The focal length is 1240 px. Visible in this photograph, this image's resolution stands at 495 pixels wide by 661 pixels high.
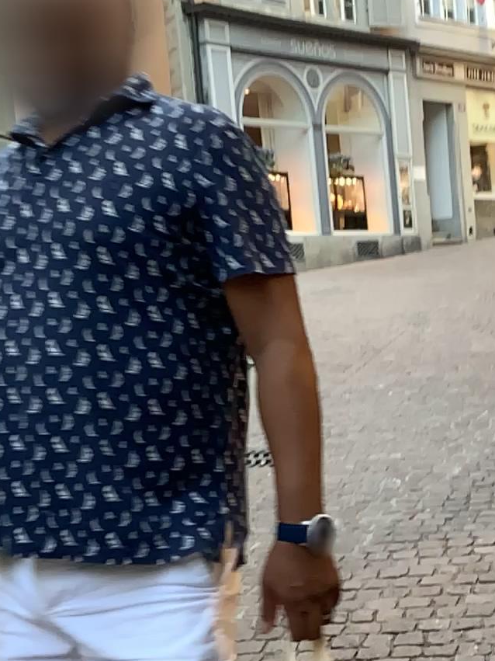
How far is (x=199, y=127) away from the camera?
170 cm

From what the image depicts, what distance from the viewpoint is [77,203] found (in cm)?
171

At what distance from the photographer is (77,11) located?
177cm

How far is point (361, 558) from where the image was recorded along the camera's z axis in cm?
443

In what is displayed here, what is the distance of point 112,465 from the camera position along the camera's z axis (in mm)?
1636

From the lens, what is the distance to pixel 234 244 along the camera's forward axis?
1702mm

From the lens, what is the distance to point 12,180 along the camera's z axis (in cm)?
182

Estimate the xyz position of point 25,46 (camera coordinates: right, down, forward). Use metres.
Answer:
(-0.32, -0.41, 1.81)

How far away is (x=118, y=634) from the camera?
1706mm

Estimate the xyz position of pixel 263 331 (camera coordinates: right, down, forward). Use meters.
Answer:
(0.02, 0.00, 1.70)

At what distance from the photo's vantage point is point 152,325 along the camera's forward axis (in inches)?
65.3
